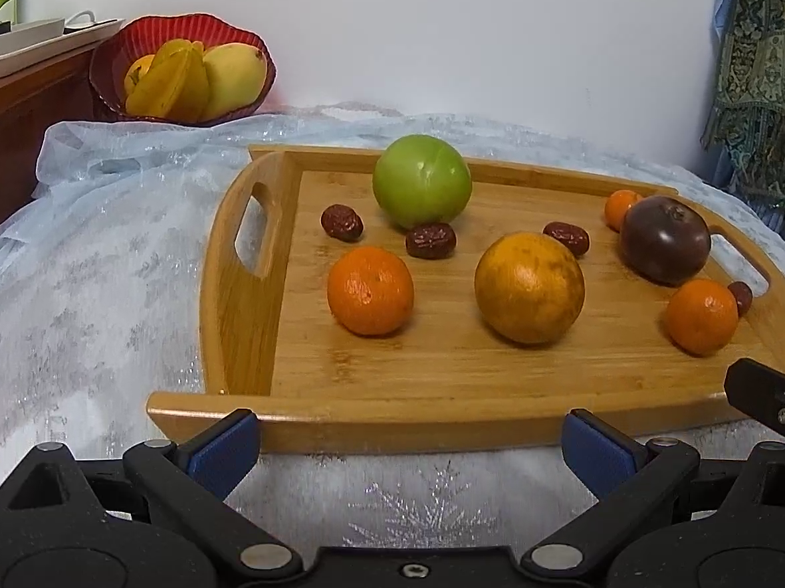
the green apple at x=422, y=181, width
Roughly is fine. Answer in a sentence. The physical width of the green apple at x=422, y=181 comes out to 59 millimetres.
Distance of the green apple at x=422, y=181 relative to the red bowl at x=141, y=38? Roughly is fine. Answer in a sentence. Taking depth into account, the red bowl at x=141, y=38 and the green apple at x=422, y=181 are 480 millimetres apart.
Which is nearer to the camera, would you say: the green apple at x=422, y=181 or the red bowl at x=141, y=38? Answer in a sentence. For the green apple at x=422, y=181 versus the red bowl at x=141, y=38, closer to the camera is the green apple.
At what distance from the camera does the wooden tray at x=274, y=340 appear? Roughly is fine. Answer in a sentence. The wooden tray at x=274, y=340 sits 221 millimetres from the camera.
